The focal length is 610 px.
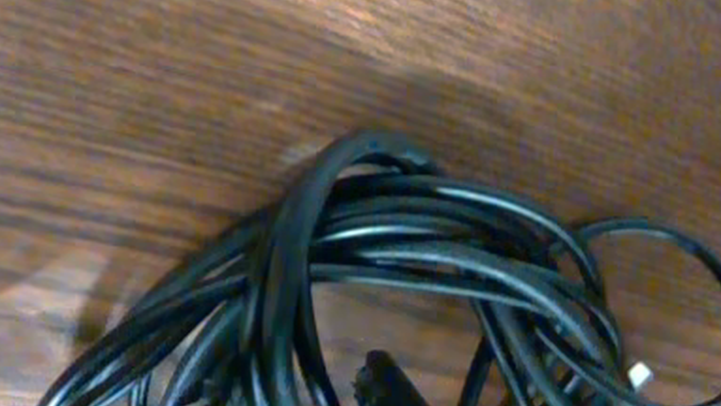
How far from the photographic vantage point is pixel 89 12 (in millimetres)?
88

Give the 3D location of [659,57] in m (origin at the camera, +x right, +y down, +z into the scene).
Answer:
(0.064, -0.032, 0.134)

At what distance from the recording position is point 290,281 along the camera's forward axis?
9.5 centimetres

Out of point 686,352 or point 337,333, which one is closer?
point 337,333

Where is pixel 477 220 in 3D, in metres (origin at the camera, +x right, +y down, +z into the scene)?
(0.021, 0.003, 0.113)

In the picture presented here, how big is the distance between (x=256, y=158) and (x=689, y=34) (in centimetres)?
9.9

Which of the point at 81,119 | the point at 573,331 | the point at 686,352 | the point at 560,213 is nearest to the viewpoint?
the point at 81,119

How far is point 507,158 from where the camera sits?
0.13m

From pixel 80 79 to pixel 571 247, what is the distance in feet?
0.32

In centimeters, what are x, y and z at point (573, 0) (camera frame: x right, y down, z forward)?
(4.2, -4.0, 12.1)

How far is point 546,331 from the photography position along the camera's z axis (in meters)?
0.12

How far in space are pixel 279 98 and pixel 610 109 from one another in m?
0.07

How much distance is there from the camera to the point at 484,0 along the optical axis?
113mm

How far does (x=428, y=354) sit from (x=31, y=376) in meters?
0.08

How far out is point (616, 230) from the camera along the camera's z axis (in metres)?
0.14

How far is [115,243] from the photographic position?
0.10 m

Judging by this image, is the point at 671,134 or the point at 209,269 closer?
the point at 209,269

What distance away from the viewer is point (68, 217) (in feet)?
0.32

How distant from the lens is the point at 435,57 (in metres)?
0.11

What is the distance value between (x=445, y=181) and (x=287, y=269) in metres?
0.04

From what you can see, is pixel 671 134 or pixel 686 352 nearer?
pixel 671 134

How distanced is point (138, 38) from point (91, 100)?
12 millimetres

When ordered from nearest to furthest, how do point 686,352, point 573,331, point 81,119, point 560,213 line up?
point 81,119 < point 573,331 < point 560,213 < point 686,352
